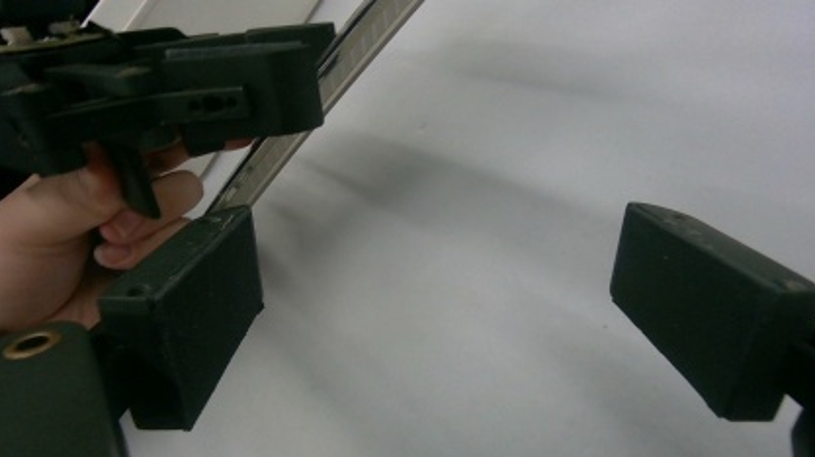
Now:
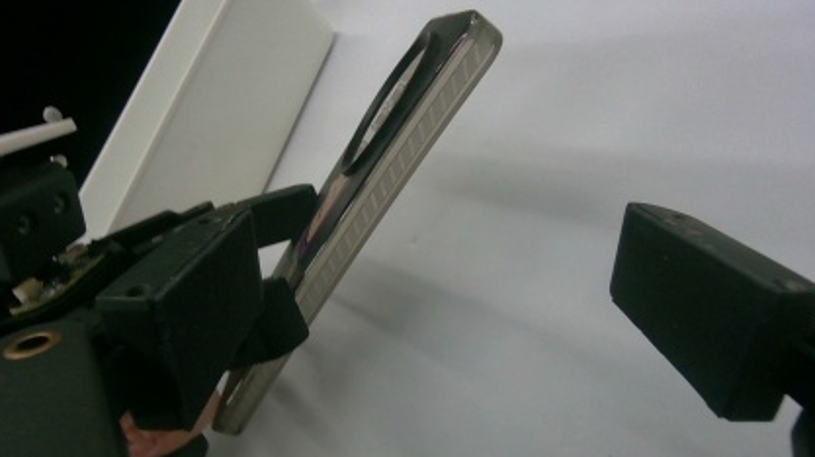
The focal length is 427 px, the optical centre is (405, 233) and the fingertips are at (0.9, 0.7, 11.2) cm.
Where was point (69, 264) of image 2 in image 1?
[65, 34]
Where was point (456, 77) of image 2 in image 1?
out of view
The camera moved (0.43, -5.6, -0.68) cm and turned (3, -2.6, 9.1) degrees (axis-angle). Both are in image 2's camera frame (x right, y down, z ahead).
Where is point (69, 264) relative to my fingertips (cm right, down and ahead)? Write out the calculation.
Same point in image 1: (65, 34)
Lens distortion: small
With the camera's turn undone = (65, 34) rotated by (-3, 2.6, -9.1) degrees = (78, 118)
Shift in y = 118 - 264 = -146 px
Pixels from centre = 118 - 233 = -115 px
Depth = (focal length * move down - pixels from centre * move ahead) / shift = (427 * (-5.6) - (-115) * (-0.68)) / (-146) = (-2391.2 - 78.2) / (-146) = -2469.4 / (-146) = 16.9 cm
Right of the camera ~ -13.5 cm
Down from the camera ~ 1.2 cm
Offset = (right, down, depth) - fingertips = (-13.5, 1.2, 16.9) - (0.9, 0.7, 11.2) = (-14.4, 0.5, 5.7) cm
Between the fingers? no
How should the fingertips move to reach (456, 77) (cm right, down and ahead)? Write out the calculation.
Same point in image 1: out of view, so can't triangulate
Estimated depth ~ 13.1 cm
Right of the camera = (x - centre x) * depth / focal length = (456 - 405) * 13.1 / 427 = 1.6 cm
Down from the camera = (y - centre y) * depth / focal length = (77 - 233) * 13.1 / 427 = -4.8 cm
Offset = (right, down, depth) - fingertips = (1.6, -4.8, 13.1) - (0.9, 0.7, 11.2) = (0.7, -5.5, 1.9) cm
Between the fingers? no
